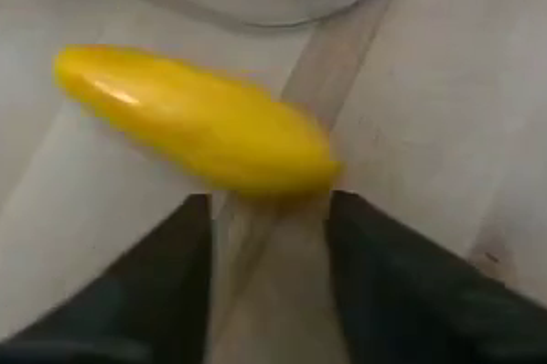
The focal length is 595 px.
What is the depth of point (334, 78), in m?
0.117
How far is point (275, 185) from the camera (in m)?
0.106
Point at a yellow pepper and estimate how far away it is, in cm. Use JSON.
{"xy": [196, 123], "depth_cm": 10.6}
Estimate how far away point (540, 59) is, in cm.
10.8
